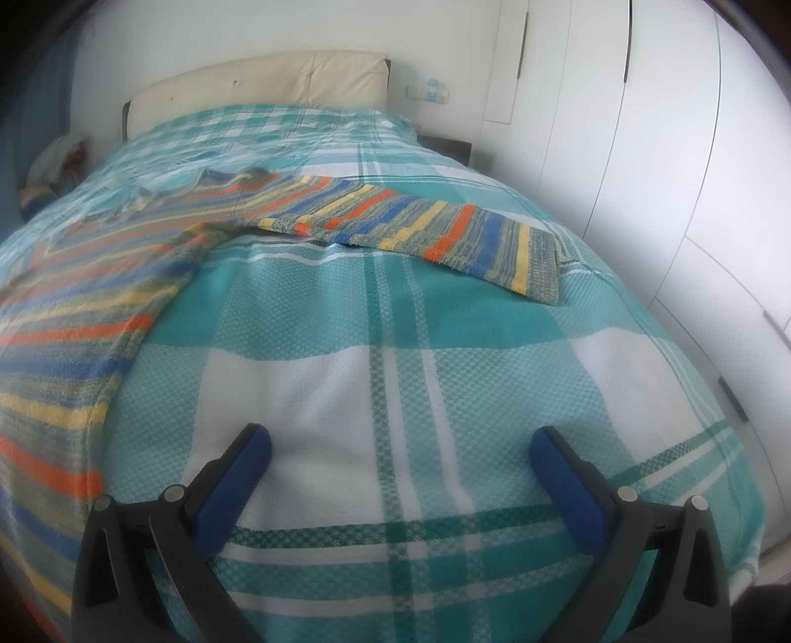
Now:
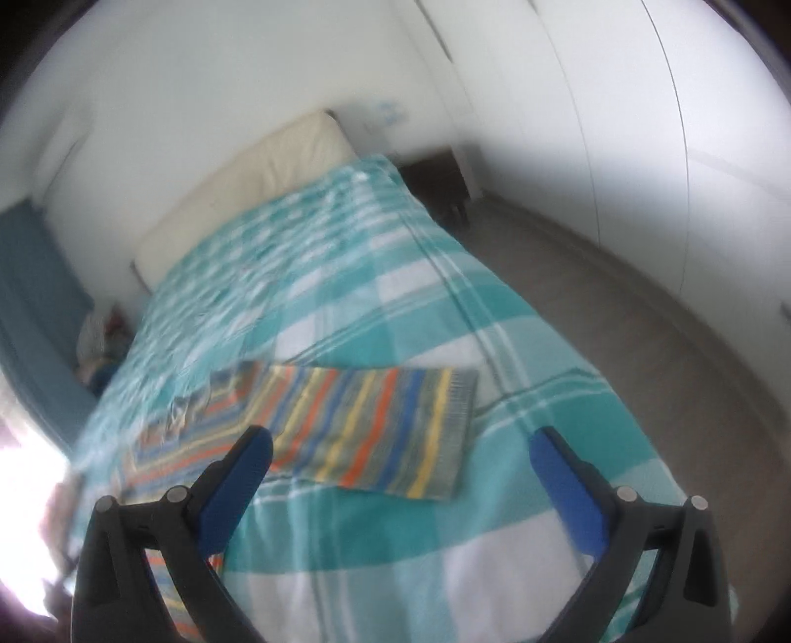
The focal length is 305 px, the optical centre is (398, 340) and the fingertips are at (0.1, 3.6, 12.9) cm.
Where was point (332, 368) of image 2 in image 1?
[388, 189]
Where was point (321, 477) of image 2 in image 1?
[385, 246]
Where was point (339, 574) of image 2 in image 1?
[422, 354]
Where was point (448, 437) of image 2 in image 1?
[539, 262]
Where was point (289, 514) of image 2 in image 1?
[323, 274]
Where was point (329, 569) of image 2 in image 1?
[406, 345]
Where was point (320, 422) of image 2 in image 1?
[377, 213]
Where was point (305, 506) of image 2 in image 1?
[358, 267]
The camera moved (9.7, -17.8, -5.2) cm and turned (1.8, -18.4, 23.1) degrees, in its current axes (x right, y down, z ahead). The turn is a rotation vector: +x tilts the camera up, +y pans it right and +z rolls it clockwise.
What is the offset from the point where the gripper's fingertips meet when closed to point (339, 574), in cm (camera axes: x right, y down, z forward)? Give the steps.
Same point in image 1: (422, 354)
Lens distortion: too large to triangulate
Depth by eye ≈ 17.4 cm
Right of the camera ≈ -4.4 cm
Down from the camera ≈ 17.4 cm
From the fingertips = (right, down, depth) - fingertips = (-4.4, 17.4, 17.4) - (0.1, 3.6, 12.9) = (-4.5, 13.8, 4.5) cm
Would closing now pinch that exact spot? no
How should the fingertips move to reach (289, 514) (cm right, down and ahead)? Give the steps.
Same point in image 1: (323, 274)
Lens distortion: too large to triangulate
Depth by eye ≈ 22.7 cm
Right of the camera ≈ -9.7 cm
Down from the camera ≈ 15.5 cm
From the fingertips = (right, down, depth) - fingertips = (-9.7, 15.5, 22.7) - (0.1, 3.6, 12.9) = (-9.8, 11.9, 9.8) cm
Would closing now pinch that exact spot? no
